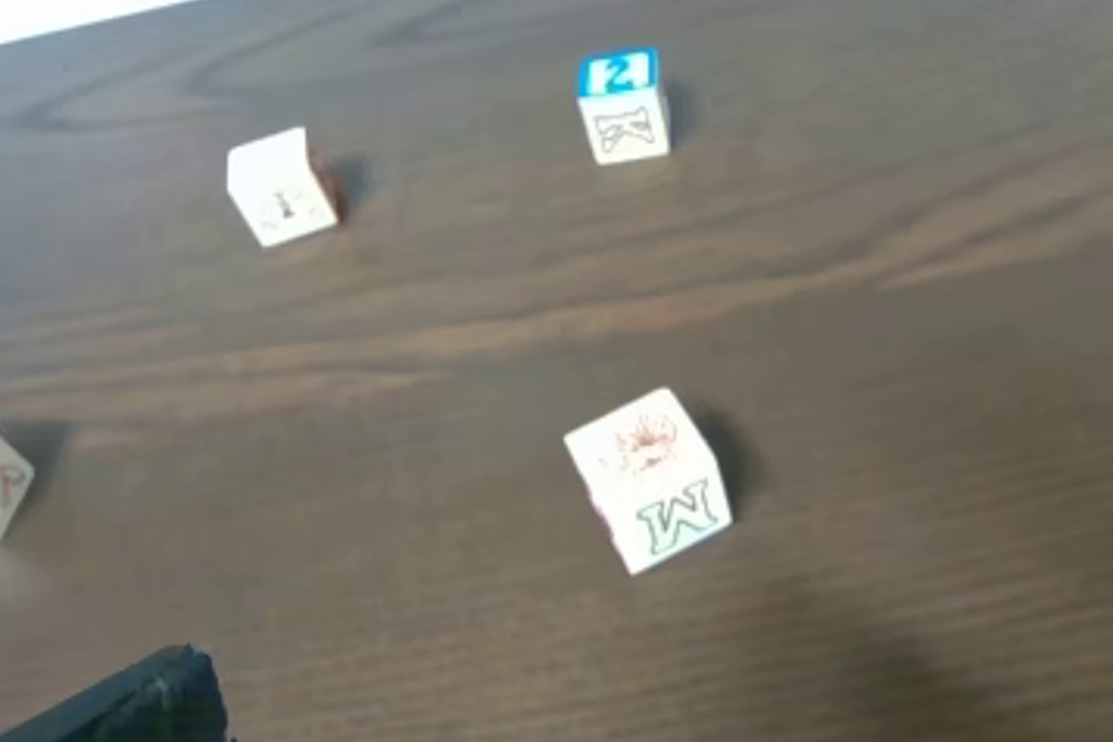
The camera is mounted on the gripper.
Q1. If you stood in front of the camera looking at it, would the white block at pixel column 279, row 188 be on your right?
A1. yes

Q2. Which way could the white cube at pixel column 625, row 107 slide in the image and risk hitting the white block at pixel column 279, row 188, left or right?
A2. left

